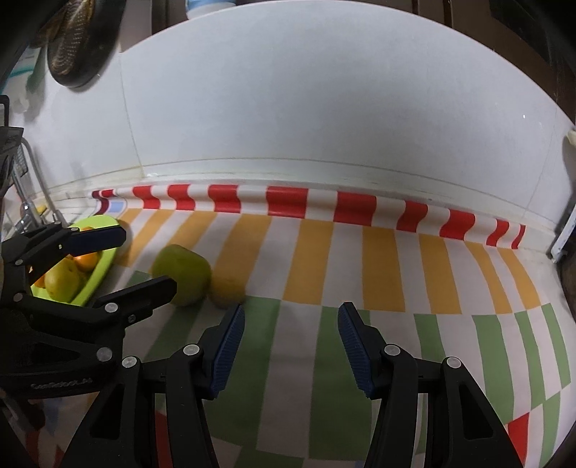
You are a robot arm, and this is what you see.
What's the camera depth reading for the striped table located at (360, 259) (m)?

0.201

Of pixel (383, 179) and the small yellow fruit located at (226, 292), which one is farther from the camera?

pixel (383, 179)

What's the difference between how far the big green fruit located at (181, 273) is and how far pixel (316, 392) is from the camera (m)?

0.023

Give me the depth of pixel (315, 148). (Unit: m)

0.214

how far the big green fruit located at (181, 273) from the small yellow fruit located at (226, 292)
(Unit: m)

0.036

depth of pixel (408, 344)
(Unit: m)

0.137

